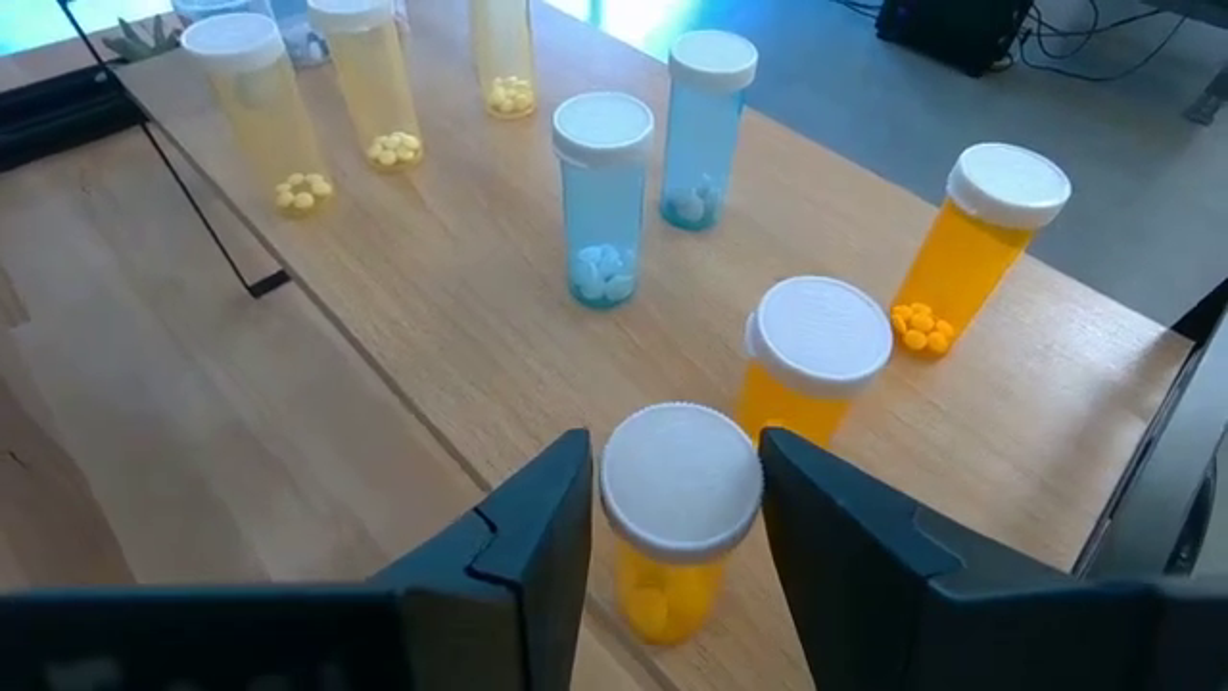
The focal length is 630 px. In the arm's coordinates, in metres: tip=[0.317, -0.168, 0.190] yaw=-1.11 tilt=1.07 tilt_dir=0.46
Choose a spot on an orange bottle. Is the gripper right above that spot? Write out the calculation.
Orange bottle: at (672, 519)
Spot straight below the gripper: (687, 452)
Offset right in the image ~ -0.004 m
Offset up in the image ~ -0.016 m
Image right, in the arm's axes = (cos(yaw), sin(yaw)) = (cos(-1.11), sin(-1.11)) = (0.445, -0.896)
Image up, in the arm's axes = (-sin(yaw), cos(yaw)) = (0.896, 0.445)
Move = offset right * image right + offset up * image up = -0.004 * (0.445, -0.896) + (-0.016) * (0.896, 0.445) = (-0.016, -0.004) m
New position = tip + move = (0.317, -0.168) + (-0.016, -0.004) = (0.301, -0.172) m
Distance to move = sqrt((-0.016)**2 + (-0.004)**2) = 0.016 m
Lined up (within 0.02 m)? 0.016 < 0.02, so yes
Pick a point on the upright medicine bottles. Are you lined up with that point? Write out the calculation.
Upright medicine bottles: at (611, 192)
Spot straight below the gripper: (687, 452)
Offset right in the image ~ -0.015 m
Offset up in the image ~ 0.081 m
Image right, in the arm's axes = (cos(yaw), sin(yaw)) = (cos(-1.11), sin(-1.11)) = (0.445, -0.896)
Image up, in the arm's axes = (-sin(yaw), cos(yaw)) = (0.896, 0.445)
Move = offset right * image right + offset up * image up = -0.015 * (0.445, -0.896) + 0.081 * (0.896, 0.445) = (0.066, 0.049) m
New position = tip + move = (0.317, -0.168) + (0.066, 0.049) = (0.383, -0.119) m
Distance to move = sqrt(0.066**2 + 0.049**2) = 0.082 m
Lined up (within 0.02 m)? 0.082 >= 0.02, so no
